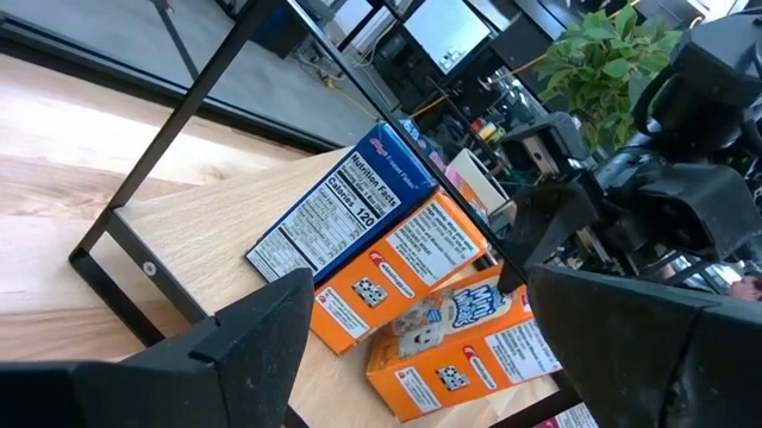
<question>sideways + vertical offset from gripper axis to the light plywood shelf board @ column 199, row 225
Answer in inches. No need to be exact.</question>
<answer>5 to the left; 1 down</answer>
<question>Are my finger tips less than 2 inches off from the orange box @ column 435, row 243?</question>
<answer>no</answer>
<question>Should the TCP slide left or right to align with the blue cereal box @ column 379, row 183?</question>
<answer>left</answer>
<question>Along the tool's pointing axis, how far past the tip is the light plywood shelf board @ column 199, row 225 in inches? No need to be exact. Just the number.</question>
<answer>5</answer>
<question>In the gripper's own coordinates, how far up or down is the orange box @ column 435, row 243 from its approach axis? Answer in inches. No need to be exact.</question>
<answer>1 down</answer>
